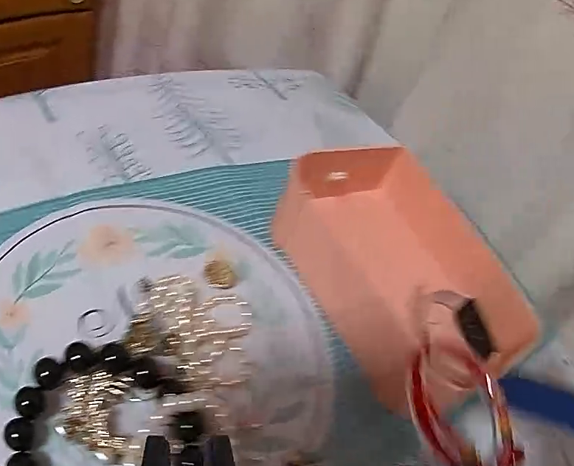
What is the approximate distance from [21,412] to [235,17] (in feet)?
1.985

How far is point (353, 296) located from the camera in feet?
0.810

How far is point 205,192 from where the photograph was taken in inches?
12.01

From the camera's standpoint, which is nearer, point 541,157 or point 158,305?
point 158,305

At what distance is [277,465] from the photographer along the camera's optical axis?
0.195 meters

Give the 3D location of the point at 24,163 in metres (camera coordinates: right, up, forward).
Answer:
(-0.173, 0.056, 0.272)

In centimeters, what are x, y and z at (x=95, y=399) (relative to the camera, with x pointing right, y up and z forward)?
(-8.0, -6.9, 16.9)

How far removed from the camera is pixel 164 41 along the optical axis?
653 mm

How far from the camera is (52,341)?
7.68 inches

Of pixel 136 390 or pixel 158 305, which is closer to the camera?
pixel 136 390

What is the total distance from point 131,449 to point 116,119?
10.13 inches

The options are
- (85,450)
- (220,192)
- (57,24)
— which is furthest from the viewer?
(57,24)

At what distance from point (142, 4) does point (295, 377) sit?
27.34 inches

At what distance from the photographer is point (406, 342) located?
0.219 metres

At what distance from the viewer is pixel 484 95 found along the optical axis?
37.6 centimetres

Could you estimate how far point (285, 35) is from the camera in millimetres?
588

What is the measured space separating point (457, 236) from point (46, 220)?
0.280 meters

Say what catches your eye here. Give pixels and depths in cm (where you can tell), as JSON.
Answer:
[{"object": "tray", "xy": [372, 248], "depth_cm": 32.4}, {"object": "black bead bracelet", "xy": [63, 426]}]
